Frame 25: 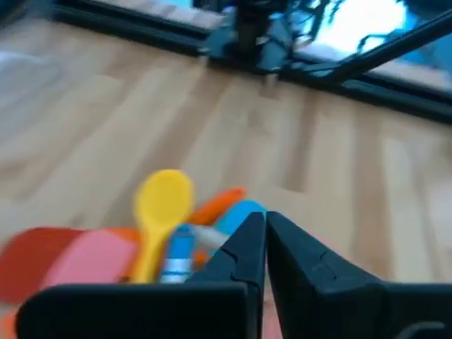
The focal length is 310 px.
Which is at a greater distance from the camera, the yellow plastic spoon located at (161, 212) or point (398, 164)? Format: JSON {"answer": "point (398, 164)"}
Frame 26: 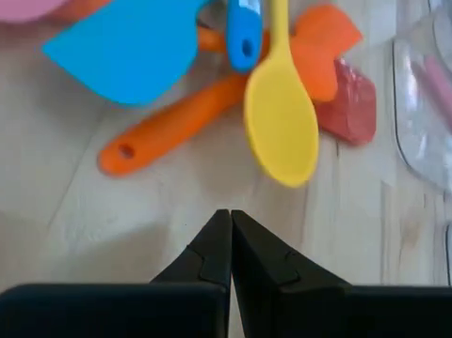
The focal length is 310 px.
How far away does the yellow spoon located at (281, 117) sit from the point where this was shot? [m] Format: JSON {"answer_m": 0.141}
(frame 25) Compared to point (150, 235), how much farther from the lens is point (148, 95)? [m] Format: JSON {"answer_m": 0.172}
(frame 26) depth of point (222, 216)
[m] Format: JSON {"answer_m": 0.098}
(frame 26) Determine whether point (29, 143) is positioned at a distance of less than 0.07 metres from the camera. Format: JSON {"answer": false}
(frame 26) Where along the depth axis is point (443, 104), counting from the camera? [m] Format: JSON {"answer_m": 0.354}
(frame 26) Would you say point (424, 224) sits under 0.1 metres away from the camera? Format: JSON {"answer": false}
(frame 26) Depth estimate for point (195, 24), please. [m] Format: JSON {"answer_m": 0.139}
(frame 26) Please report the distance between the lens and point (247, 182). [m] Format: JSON {"answer_m": 0.162}
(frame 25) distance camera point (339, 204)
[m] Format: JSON {"answer_m": 0.312}
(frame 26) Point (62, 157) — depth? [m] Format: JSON {"answer_m": 0.112}
